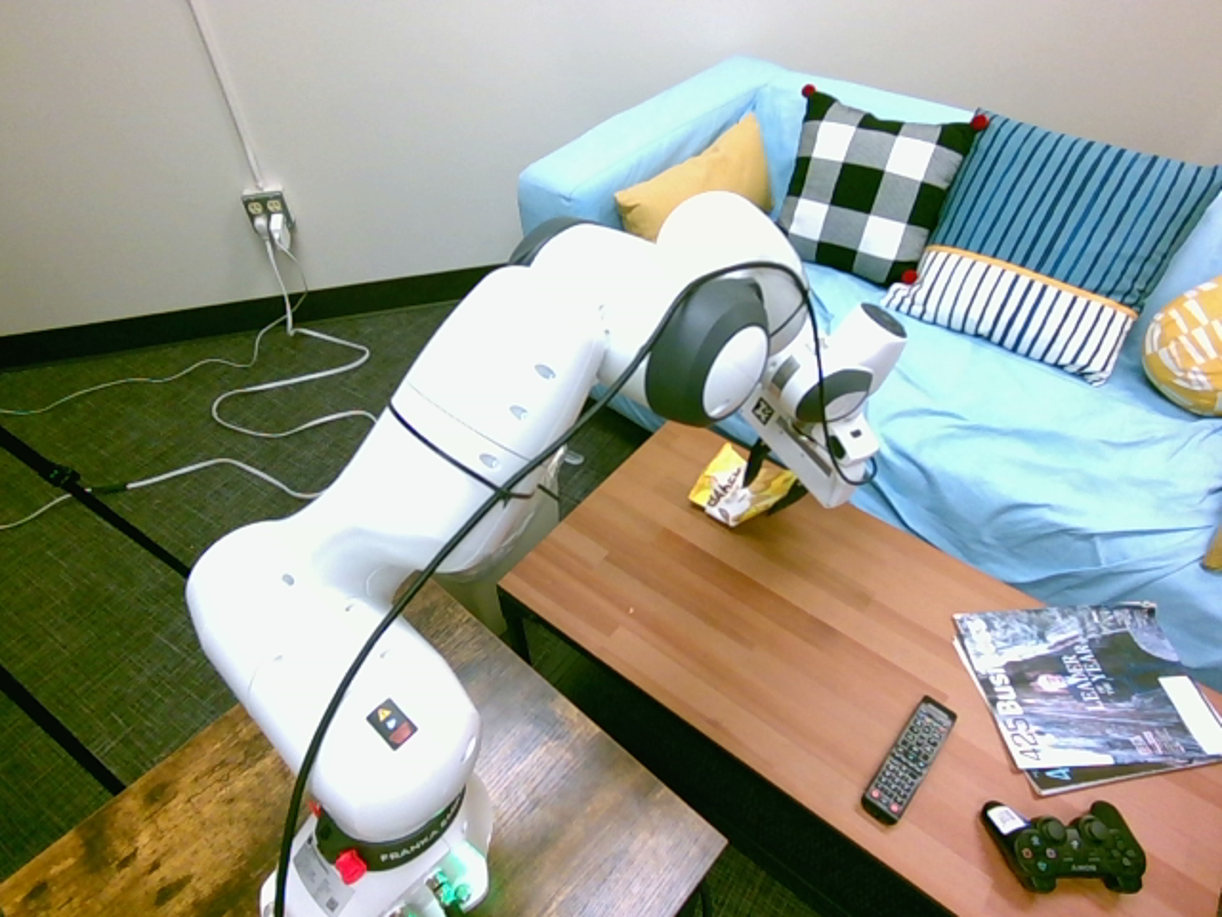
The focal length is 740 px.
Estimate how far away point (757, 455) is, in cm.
108.9
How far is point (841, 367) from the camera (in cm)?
83.4
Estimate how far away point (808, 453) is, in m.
1.00
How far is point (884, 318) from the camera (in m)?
0.87
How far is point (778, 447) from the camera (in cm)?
104.3
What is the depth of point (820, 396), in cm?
83.3
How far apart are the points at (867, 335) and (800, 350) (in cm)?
8.2
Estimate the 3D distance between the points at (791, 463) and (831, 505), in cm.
8.1
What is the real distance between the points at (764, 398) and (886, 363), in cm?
19.8
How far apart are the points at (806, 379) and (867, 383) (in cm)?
8.1
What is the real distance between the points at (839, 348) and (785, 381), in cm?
7.1
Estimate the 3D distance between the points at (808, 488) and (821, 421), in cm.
18.7
